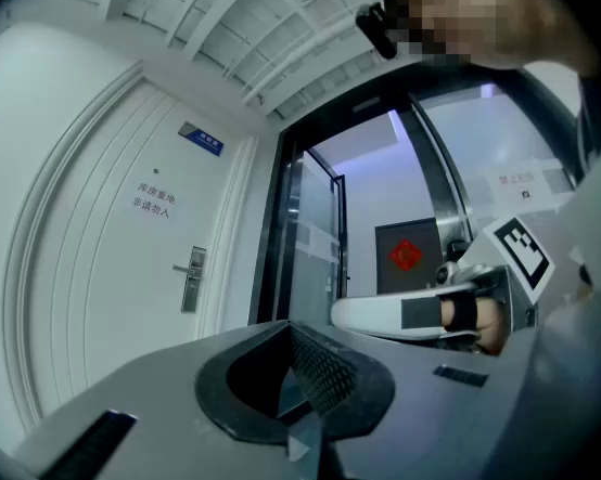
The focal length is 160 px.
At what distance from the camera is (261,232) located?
0.99 m

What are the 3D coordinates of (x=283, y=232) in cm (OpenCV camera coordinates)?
(-9.4, -4.3, 91.7)

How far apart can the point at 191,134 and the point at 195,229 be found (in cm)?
52.6

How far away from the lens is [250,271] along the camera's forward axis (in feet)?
2.95

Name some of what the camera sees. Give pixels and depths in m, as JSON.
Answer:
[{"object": "blue sign", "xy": [202, 138], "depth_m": 0.734}, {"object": "lock plate", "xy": [192, 280], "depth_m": 0.652}]

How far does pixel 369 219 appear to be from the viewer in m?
3.35

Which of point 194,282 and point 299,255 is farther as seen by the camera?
point 299,255

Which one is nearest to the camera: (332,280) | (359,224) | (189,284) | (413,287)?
(189,284)

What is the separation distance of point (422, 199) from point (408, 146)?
1.41 meters

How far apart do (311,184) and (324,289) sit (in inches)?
32.42

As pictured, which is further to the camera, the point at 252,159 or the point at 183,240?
the point at 252,159

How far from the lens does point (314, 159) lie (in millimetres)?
1366

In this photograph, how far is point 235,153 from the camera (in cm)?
92.4

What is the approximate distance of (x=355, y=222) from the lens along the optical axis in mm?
3494

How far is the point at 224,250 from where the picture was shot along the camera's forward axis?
76.6 cm

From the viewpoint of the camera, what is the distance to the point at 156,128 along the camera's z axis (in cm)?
52.9

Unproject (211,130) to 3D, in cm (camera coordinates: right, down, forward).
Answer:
(-51.3, -65.7, 77.9)

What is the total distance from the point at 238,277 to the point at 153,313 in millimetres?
447
